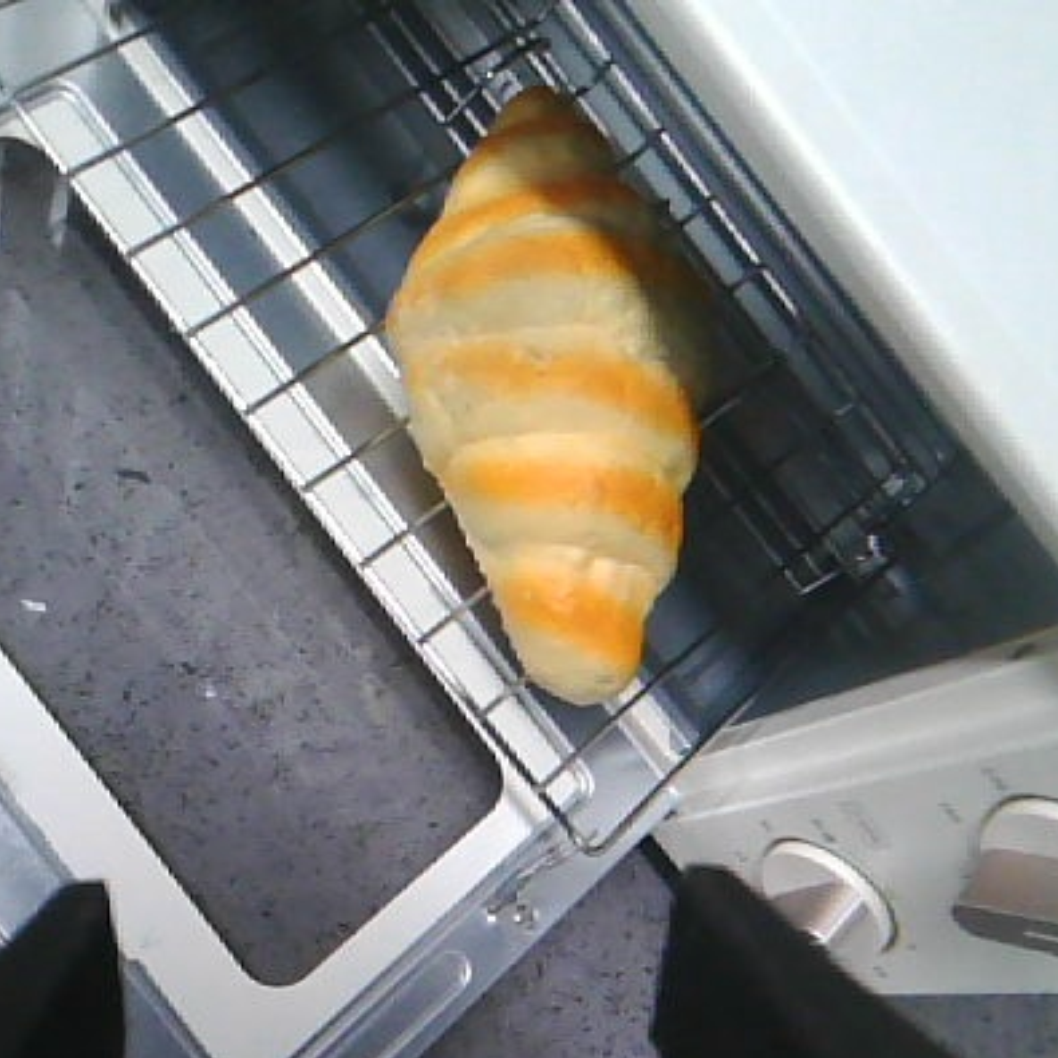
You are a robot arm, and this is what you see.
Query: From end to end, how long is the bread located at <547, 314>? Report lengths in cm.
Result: 11.1 centimeters
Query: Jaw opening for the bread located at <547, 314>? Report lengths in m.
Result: 0.070 meters
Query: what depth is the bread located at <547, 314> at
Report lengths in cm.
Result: 28.4 centimeters
